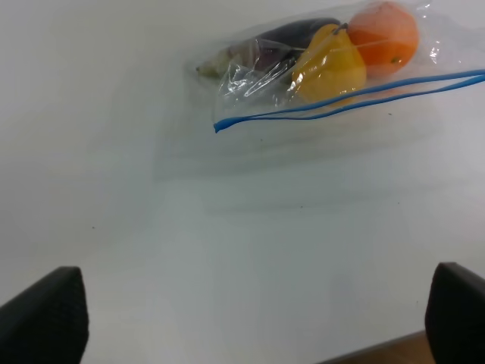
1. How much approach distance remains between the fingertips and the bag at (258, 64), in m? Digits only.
0.425
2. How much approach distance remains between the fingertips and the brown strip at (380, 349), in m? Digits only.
0.158
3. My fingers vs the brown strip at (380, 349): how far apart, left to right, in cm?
9.3 right
